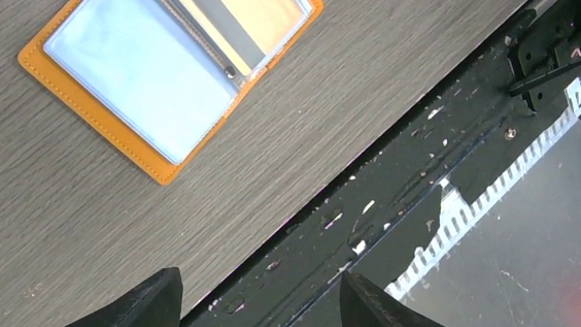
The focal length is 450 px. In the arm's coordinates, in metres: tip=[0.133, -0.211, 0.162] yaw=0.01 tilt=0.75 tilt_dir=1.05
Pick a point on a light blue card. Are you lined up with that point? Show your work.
Light blue card: at (123, 47)
Where the gripper would land if lowered vertically: (158, 198)
Gap right in the picture ≈ -0.017 m
Gap up in the picture ≈ 0.087 m
Picture right, in the arm's axes = (cos(yaw), sin(yaw)) = (cos(0.01), sin(0.01)) = (1.000, 0.010)
Picture up, in the arm's axes = (-sin(yaw), cos(yaw)) = (-0.010, 1.000)
Move = gap right * picture right + gap up * picture up = -0.017 * (1.000, 0.010) + 0.087 * (-0.010, 1.000) = (-0.018, 0.087) m
Target = tip + move = (0.133, -0.211) + (-0.018, 0.087) = (0.115, -0.124) m
Distance to move = sqrt((-0.018)^2 + 0.087^2) = 0.089 m
Lined up (within 0.02 m)? 0.089 >= 0.02, so no
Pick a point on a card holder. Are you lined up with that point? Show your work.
Card holder: at (152, 53)
Where the gripper would land if lowered vertically: (158, 198)
Gap right in the picture ≈ -0.001 m
Gap up in the picture ≈ 0.085 m
Picture right, in the arm's axes = (cos(yaw), sin(yaw)) = (cos(0.01), sin(0.01)) = (1.000, 0.010)
Picture up, in the arm's axes = (-sin(yaw), cos(yaw)) = (-0.010, 1.000)
Move = gap right * picture right + gap up * picture up = -0.001 * (1.000, 0.010) + 0.085 * (-0.010, 1.000) = (-0.002, 0.085) m
Target = tip + move = (0.133, -0.211) + (-0.002, 0.085) = (0.131, -0.126) m
Distance to move = sqrt((-0.002)^2 + 0.085^2) = 0.085 m
Lined up (within 0.02 m)? 0.085 >= 0.02, so no
